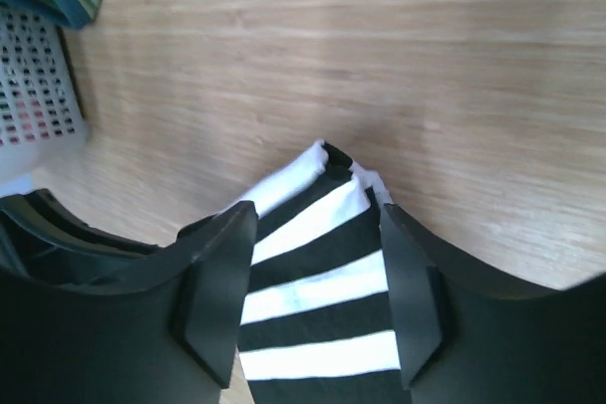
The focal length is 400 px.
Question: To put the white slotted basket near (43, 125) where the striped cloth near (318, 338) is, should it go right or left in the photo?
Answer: right

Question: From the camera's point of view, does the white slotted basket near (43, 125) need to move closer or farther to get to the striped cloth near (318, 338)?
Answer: closer

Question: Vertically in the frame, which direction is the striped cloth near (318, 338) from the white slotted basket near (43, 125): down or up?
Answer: down

